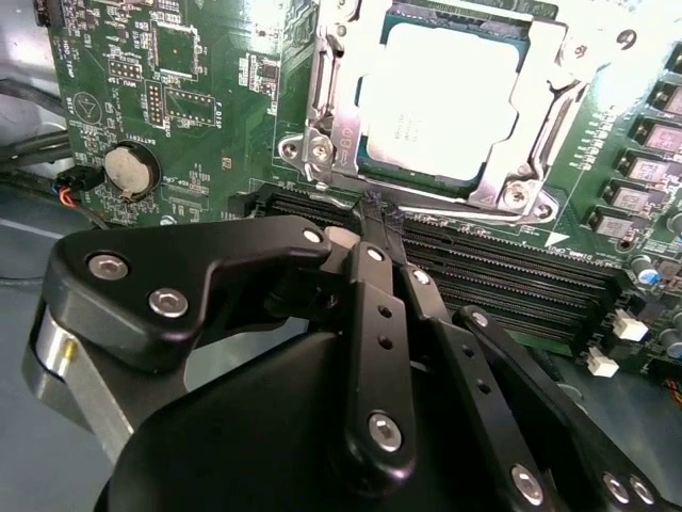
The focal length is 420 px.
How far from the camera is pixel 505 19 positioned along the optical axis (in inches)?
4.66

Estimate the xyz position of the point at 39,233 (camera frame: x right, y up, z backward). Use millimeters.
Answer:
(-140, 10, -196)

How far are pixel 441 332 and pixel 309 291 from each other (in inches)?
1.37

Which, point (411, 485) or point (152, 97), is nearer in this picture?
point (411, 485)

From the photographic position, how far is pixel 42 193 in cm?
21.4

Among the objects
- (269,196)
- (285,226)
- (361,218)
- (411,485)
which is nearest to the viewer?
(411,485)

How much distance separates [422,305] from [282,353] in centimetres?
4.5

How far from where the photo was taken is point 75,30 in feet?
0.496

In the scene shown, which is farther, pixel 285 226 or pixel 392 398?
pixel 285 226

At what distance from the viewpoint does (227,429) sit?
6.1 cm

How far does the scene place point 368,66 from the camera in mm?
131

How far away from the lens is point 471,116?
13.1 cm

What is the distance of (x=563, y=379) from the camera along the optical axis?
0.565 feet

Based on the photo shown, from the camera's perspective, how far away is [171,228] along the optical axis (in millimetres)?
87

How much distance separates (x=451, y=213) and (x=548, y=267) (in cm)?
4.3

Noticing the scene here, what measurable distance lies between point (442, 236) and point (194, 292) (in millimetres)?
107

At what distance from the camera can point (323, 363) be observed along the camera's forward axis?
81 mm

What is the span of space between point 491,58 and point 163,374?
0.389 feet

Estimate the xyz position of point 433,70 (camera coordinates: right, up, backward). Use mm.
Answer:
(28, 55, -126)

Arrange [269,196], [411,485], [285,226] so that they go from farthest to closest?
[269,196]
[285,226]
[411,485]

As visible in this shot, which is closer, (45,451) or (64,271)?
(64,271)

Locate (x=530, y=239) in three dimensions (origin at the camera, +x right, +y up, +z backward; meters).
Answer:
(0.071, 0.005, -0.157)

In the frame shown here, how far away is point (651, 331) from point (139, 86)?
22.0 centimetres
